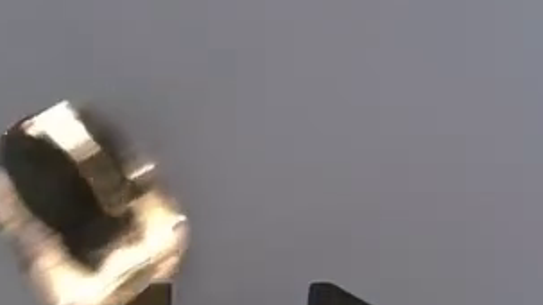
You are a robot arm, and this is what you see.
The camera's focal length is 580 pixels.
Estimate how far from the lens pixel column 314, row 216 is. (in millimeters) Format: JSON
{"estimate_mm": 137}
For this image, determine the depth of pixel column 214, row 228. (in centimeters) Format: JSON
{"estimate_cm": 13.3}
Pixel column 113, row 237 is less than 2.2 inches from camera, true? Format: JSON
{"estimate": false}
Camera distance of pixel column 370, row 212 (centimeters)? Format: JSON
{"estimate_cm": 14.0}
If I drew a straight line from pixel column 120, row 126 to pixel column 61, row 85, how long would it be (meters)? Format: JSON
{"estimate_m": 0.017}
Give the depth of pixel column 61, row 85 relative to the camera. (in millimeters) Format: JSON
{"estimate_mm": 134}
